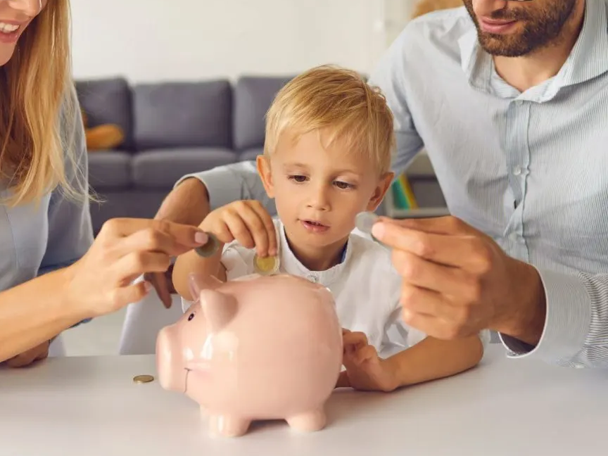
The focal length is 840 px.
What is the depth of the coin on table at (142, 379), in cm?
109.2
